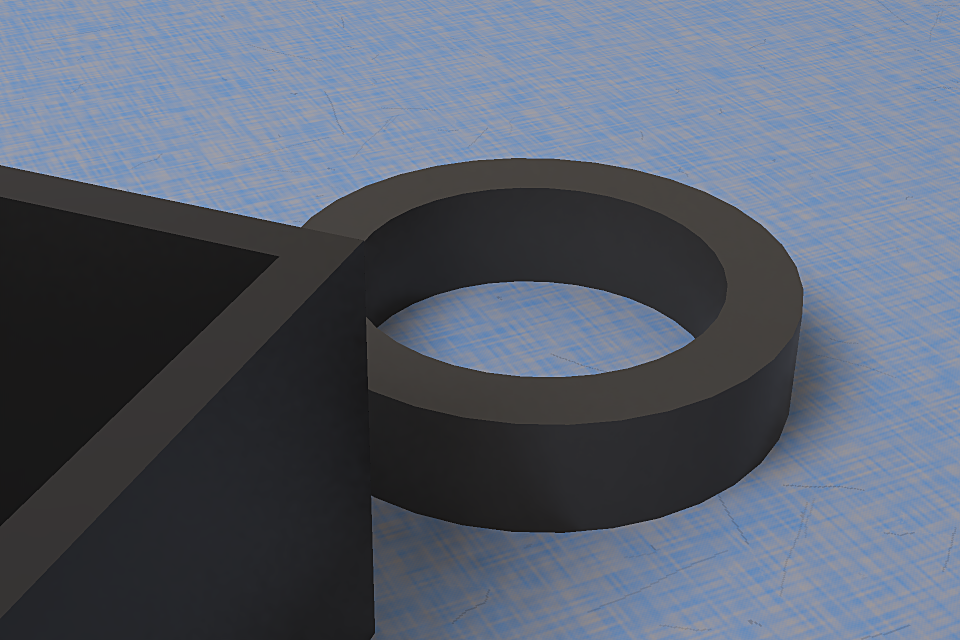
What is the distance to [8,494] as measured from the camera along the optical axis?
27.9 cm

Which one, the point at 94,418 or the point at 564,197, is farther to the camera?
the point at 564,197

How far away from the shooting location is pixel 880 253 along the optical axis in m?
0.388

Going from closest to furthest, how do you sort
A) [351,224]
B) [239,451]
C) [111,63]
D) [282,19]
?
[239,451] < [351,224] < [111,63] < [282,19]

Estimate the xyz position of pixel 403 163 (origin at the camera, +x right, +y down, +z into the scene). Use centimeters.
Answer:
(-2.0, -4.1, 42.6)

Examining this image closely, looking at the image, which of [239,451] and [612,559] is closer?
[239,451]

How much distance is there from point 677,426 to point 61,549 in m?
0.141

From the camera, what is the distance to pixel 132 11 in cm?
51.7

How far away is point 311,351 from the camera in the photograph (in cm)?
22.6

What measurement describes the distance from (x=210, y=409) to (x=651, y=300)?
0.179 meters

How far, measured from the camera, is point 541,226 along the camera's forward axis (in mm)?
367

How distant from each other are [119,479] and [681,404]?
5.10 inches

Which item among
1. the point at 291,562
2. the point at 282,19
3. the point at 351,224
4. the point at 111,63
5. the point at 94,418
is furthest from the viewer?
the point at 282,19

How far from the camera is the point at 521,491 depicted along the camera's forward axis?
29.3 centimetres

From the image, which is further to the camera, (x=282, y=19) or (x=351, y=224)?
(x=282, y=19)

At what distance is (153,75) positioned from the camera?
0.474 meters

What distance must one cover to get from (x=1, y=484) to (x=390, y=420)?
0.068 meters

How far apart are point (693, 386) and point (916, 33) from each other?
25.5 cm

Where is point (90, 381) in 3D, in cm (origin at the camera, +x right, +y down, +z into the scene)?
(-6.1, 1.0, 25.8)

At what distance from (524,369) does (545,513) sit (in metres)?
0.054

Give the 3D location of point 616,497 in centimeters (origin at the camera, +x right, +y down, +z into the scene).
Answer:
(2.5, 3.2, 29.5)

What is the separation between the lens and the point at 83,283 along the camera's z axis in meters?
0.248

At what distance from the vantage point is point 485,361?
0.346 meters
